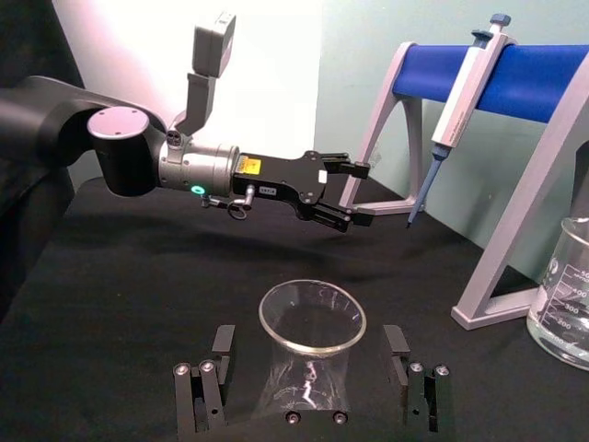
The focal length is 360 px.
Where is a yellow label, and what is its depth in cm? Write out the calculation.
Location: (249, 166)
Opposite edges: (239, 163), (260, 168)
Size in pixels = sqrt((260 - 239)**2 + (168 - 163)**2) = 22 px
True size ~ 2.3 cm
Distance = focal length * true size / size in pixels = 360 * 2.3 / 22 = 37.6 cm
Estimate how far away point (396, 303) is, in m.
0.40
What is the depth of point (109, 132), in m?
0.34
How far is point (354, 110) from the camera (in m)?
0.87
